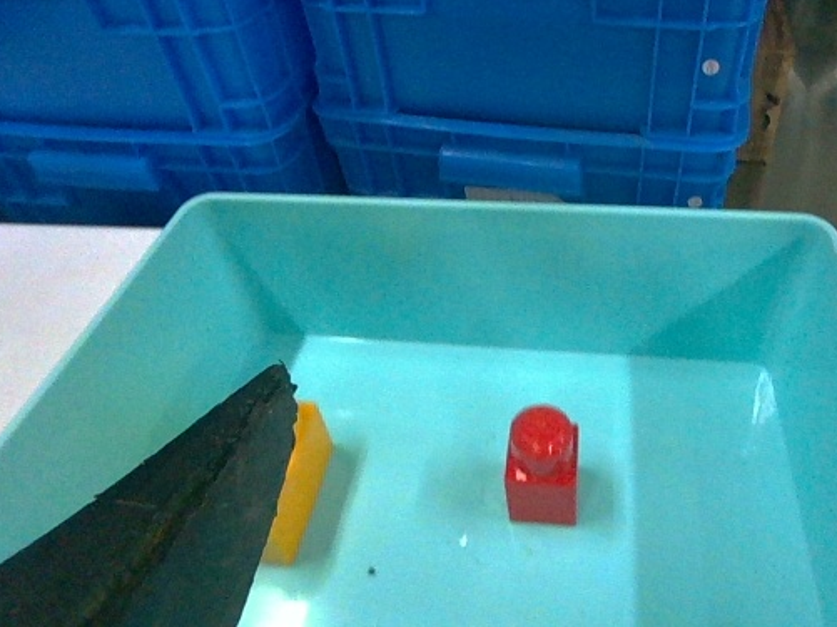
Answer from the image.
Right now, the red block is 19 cm from the gripper tips.
